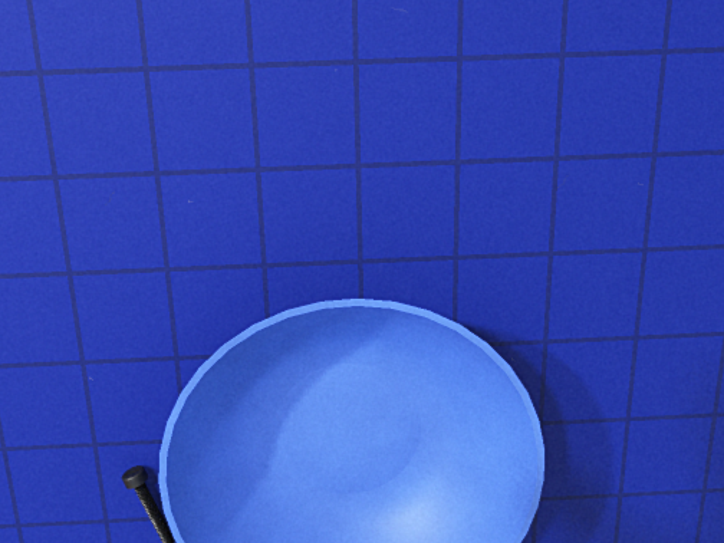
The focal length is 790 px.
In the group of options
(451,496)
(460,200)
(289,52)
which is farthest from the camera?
(451,496)

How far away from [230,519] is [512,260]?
17.5 centimetres

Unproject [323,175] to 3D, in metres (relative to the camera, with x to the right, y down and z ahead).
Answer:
(-0.016, -0.041, 0.339)

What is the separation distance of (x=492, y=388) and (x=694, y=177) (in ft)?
0.42

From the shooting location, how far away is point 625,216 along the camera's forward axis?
0.35 meters

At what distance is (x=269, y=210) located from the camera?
1.121ft

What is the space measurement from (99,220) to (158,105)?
0.185 feet

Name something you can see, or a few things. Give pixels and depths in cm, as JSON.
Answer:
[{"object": "bolt", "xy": [138, 484], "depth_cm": 36.6}, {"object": "bowl", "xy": [351, 467], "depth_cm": 37.8}]

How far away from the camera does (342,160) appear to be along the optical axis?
33.7 centimetres

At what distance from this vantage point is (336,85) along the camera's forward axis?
12.91 inches

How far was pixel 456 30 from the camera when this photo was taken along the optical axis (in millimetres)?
325

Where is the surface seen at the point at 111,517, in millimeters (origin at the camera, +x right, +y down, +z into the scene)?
(-123, 121, 383)

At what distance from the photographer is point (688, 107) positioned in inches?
13.43

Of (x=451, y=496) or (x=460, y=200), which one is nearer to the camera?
(x=460, y=200)

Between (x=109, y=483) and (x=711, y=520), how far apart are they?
0.995 ft

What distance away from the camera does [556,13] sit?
326 millimetres

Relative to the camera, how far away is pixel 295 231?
0.34 m
